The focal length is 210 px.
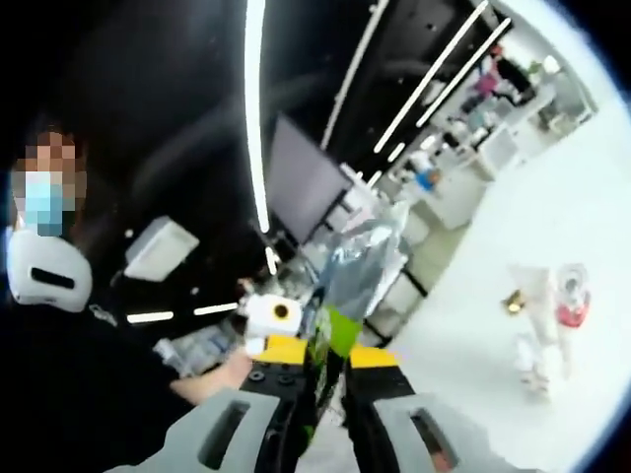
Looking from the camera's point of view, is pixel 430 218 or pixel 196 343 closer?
pixel 430 218

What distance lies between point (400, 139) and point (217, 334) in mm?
7215

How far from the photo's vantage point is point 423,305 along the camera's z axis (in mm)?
603

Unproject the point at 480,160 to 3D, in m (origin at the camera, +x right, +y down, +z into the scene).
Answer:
(1.783, -1.022, 1.814)

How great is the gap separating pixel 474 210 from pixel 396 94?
9.764 ft

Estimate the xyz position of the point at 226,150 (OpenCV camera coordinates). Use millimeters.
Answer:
(-1231, -1175, 2120)

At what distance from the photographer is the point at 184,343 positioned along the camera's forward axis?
4142mm

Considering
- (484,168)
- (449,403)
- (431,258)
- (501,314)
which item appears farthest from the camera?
(431,258)

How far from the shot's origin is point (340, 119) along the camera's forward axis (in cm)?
321.8

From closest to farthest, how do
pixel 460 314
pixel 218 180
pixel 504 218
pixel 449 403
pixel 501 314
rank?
pixel 449 403 < pixel 501 314 < pixel 460 314 < pixel 504 218 < pixel 218 180

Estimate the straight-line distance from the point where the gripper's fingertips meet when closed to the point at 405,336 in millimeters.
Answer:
509

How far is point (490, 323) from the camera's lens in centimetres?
30.8

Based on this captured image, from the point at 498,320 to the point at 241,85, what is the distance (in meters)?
2.49

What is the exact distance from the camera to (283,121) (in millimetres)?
596

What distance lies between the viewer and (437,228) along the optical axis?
127.94 inches

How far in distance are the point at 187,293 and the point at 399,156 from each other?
6015 mm

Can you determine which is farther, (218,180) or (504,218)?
(218,180)

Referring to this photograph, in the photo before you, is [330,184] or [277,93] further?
[277,93]

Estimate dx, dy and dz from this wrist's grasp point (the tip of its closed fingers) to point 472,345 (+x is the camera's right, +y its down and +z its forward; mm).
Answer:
(273, 138, 178)

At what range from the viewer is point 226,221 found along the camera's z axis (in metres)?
3.23

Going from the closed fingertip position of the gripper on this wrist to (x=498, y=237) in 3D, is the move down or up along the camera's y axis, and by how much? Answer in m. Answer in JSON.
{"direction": "up", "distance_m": 0.085}

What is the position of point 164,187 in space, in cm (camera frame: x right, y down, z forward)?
(-184.1, -67.1, 174.8)

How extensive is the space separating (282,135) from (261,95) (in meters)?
1.87

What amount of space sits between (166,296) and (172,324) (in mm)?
1359

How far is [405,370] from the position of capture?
16.18 inches

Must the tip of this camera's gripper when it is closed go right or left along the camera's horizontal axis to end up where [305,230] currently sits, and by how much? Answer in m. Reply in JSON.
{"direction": "left", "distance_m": 0.112}

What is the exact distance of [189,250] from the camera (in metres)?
2.47
